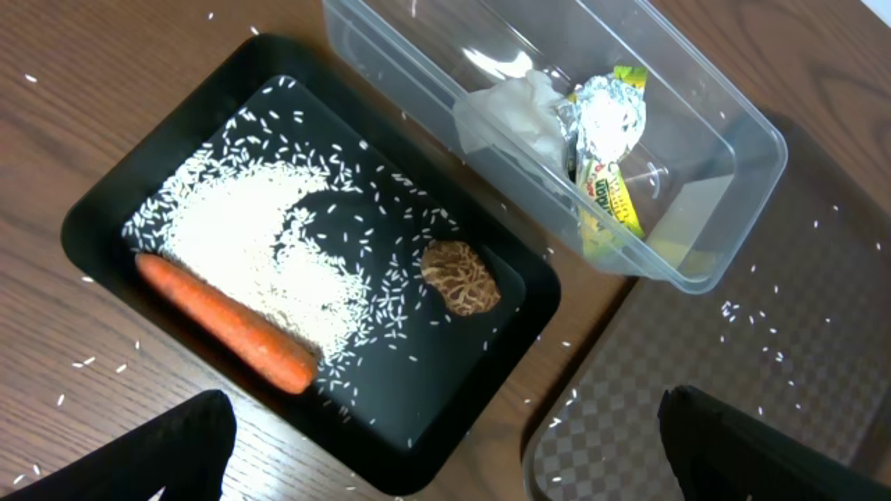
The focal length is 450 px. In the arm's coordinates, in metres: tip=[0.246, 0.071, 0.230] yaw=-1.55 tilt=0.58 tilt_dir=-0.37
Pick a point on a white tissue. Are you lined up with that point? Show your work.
White tissue: at (518, 102)
Spot straight below the gripper: (366, 321)
Offset right in the picture: about 0.107 m
Offset up in the picture: about 0.166 m
Picture right, in the arm's axes = (cos(yaw), sin(yaw)) = (cos(-1.55), sin(-1.55)) = (0.021, -1.000)
Picture up, in the arm's axes = (-sin(yaw), cos(yaw)) = (1.000, 0.021)
Move = offset right * picture right + offset up * picture up = 0.107 * (0.021, -1.000) + 0.166 * (1.000, 0.021) = (0.168, -0.104) m
Goal = tip + move = (0.246, 0.071) + (0.168, -0.104) = (0.414, -0.033) m
Distance to move = sqrt(0.168^2 + (-0.104)^2) = 0.198 m
Lined up (within 0.02 m)? 0.198 >= 0.02, so no
